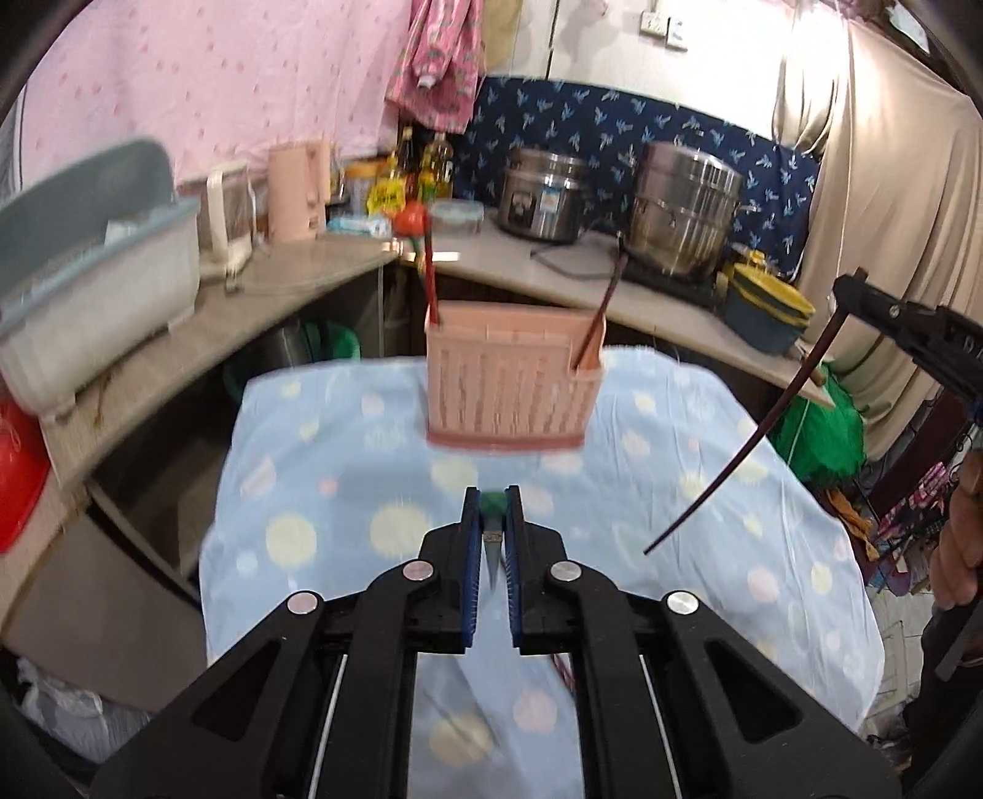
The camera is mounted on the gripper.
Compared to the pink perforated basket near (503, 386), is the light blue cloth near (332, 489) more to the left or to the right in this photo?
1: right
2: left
2
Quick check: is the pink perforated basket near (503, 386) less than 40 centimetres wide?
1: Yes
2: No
1
